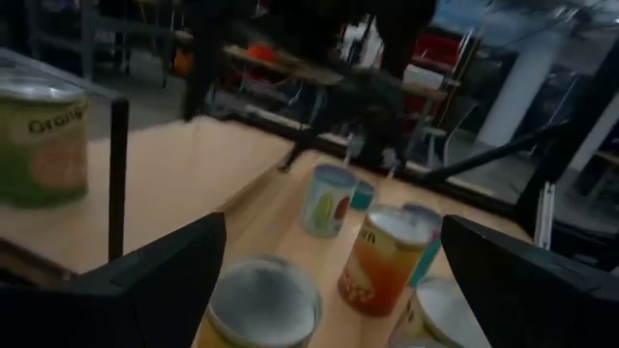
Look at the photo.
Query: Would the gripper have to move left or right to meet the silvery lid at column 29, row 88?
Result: Left.
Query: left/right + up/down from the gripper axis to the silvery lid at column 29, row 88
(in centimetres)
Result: Left by 23.2 centimetres, up by 3.8 centimetres.
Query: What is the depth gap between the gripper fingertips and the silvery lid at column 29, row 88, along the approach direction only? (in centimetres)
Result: 15.5 centimetres.
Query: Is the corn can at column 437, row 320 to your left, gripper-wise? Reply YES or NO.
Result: NO.
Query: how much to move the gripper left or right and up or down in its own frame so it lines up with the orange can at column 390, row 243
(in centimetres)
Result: Right by 6.1 centimetres, down by 9.8 centimetres.
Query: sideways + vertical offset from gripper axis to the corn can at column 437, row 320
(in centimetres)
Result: Right by 7.2 centimetres, down by 10.2 centimetres.
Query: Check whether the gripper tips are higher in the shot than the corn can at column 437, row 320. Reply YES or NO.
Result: YES.
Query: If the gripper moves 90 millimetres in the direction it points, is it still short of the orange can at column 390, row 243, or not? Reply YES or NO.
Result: YES.
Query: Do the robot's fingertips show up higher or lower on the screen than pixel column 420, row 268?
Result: Higher.
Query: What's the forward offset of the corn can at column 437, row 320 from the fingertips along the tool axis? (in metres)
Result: 0.062 metres.
